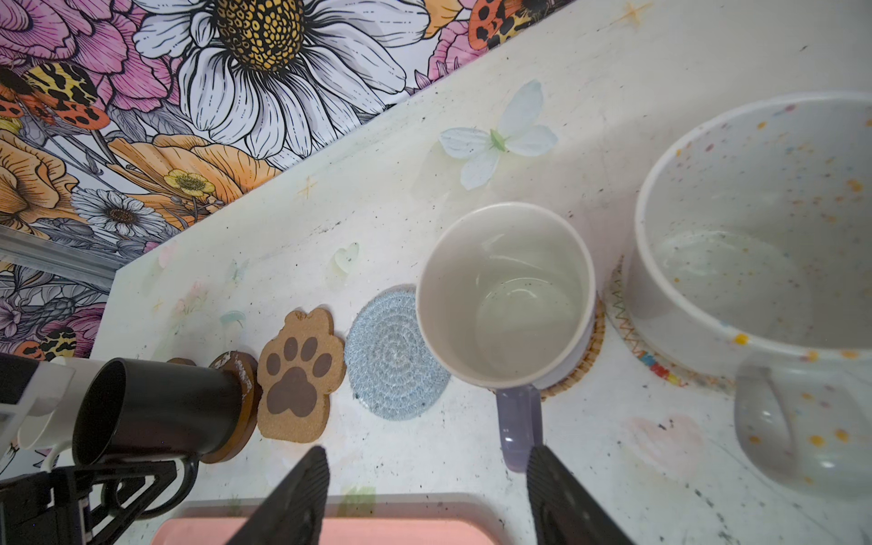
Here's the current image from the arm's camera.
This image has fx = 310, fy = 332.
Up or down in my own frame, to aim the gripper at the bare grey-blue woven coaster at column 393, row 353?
down
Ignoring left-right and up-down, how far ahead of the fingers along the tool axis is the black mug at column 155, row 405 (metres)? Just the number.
0.120
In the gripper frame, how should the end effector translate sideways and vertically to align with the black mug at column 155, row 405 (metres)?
left 0.228; down 0.108
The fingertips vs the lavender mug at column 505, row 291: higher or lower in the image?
lower
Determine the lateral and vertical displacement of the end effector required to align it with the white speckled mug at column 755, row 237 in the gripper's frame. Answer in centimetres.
right 17.9; up 3.5
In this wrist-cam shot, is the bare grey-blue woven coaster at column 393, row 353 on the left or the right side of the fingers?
left
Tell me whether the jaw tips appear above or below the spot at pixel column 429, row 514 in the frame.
above
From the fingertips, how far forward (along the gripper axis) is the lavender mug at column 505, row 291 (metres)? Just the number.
0.137
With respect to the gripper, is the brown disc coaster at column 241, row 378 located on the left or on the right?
left
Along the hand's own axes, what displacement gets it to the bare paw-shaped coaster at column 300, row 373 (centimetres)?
left 12.7; down 12.0; forward 17.0
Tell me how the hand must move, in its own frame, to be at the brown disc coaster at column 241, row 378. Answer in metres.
left 0.204; down 0.144; forward 0.190
